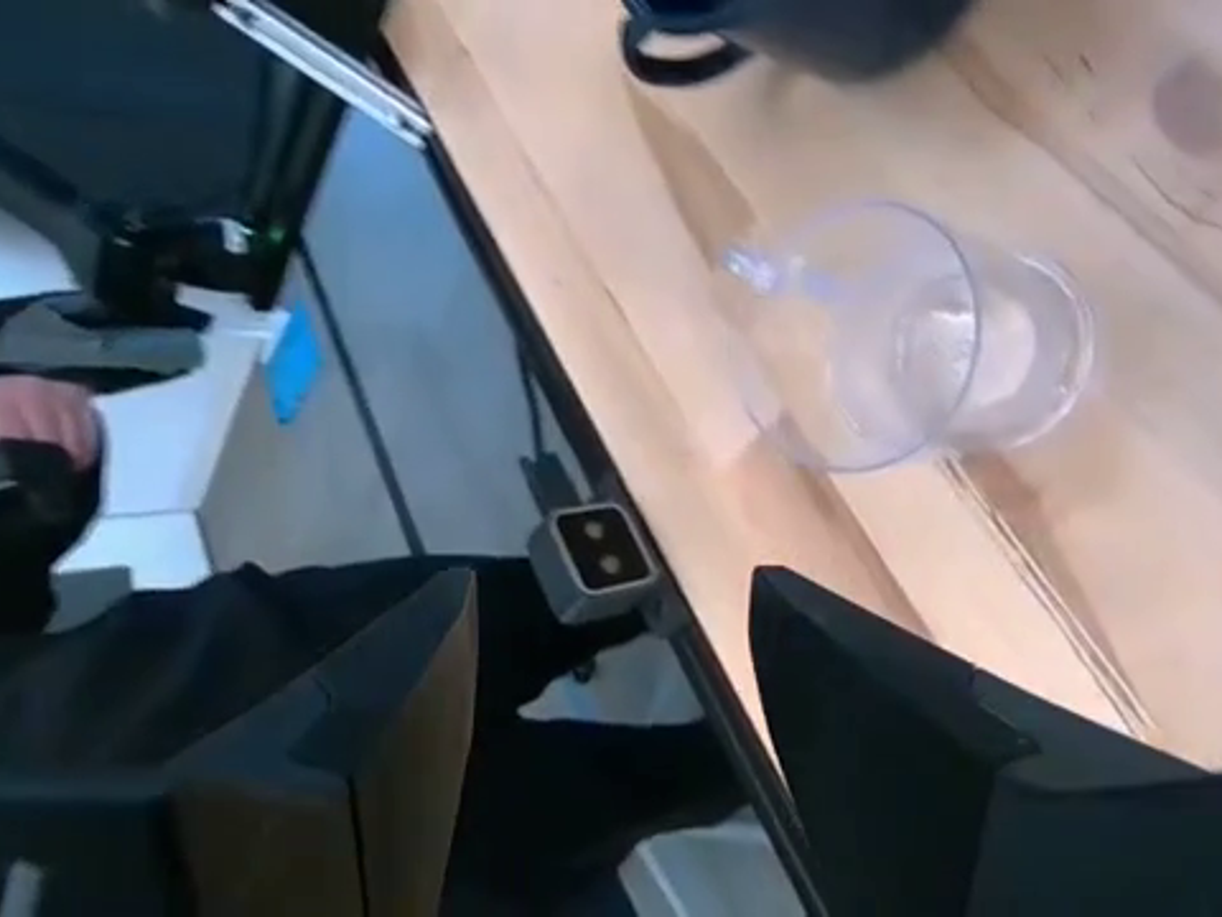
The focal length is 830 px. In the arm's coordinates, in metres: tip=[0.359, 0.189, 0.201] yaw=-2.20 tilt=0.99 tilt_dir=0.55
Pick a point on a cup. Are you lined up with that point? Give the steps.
Cup: pixel (917, 332)
Spot straight below the gripper: (1193, 510)
Gap right in the image ≈ -0.080 m
Gap up in the image ≈ 0.057 m
Image right, in the arm's axes = (cos(yaw), sin(yaw)) = (cos(-2.20), sin(-2.20)) = (-0.589, -0.808)
Image up, in the arm's axes = (-sin(yaw), cos(yaw)) = (0.808, -0.589)
Move = gap right · image right + gap up · image up = -0.080 · (-0.589, -0.808) + 0.057 · (0.808, -0.589) = (0.093, 0.031) m
New position = tip + move = (0.359, 0.189) + (0.093, 0.031) = (0.452, 0.220) m
Length of the move = √(0.093² + 0.031²) = 0.098 m
Lined up (within 0.02 m)? 0.098 ≥ 0.02, so no
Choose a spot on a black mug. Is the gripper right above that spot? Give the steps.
Black mug: pixel (849, 39)
Spot straight below the gripper: (1193, 510)
Gap right in the image ≈ -0.082 m
Gap up in the image ≈ 0.150 m
Image right, in the arm's axes = (cos(yaw), sin(yaw)) = (cos(-2.20), sin(-2.20)) = (-0.589, -0.808)
Image up, in the arm's axes = (-sin(yaw), cos(yaw)) = (0.808, -0.589)
Move = gap right · image right + gap up · image up = -0.082 · (-0.589, -0.808) + 0.150 · (0.808, -0.589) = (0.169, -0.022) m
New position = tip + move = (0.359, 0.189) + (0.169, -0.022) = (0.528, 0.167) m
Length of the move = √(0.169² + (-0.022)²) = 0.170 m
Lined up (within 0.02 m)? 0.170 ≥ 0.02, so no
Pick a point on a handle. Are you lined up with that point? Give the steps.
Handle: pixel (663, 72)
Spot straight below the gripper: (1193, 510)
Gap right in the image ≈ -0.155 m
Gap up in the image ≈ 0.160 m
Image right, in the arm's axes = (cos(yaw), sin(yaw)) = (cos(-2.20), sin(-2.20)) = (-0.589, -0.808)
Image up, in the arm's axes = (-sin(yaw), cos(yaw)) = (0.808, -0.589)
Move = gap right · image right + gap up · image up = -0.155 · (-0.589, -0.808) + 0.160 · (0.808, -0.589) = (0.221, 0.031) m
New position = tip + move = (0.359, 0.189) + (0.221, 0.031) = (0.580, 0.220) m
Length of the move = √(0.221² + 0.031²) = 0.223 m
Lined up (within 0.02 m)? 0.223 ≥ 0.02, so no
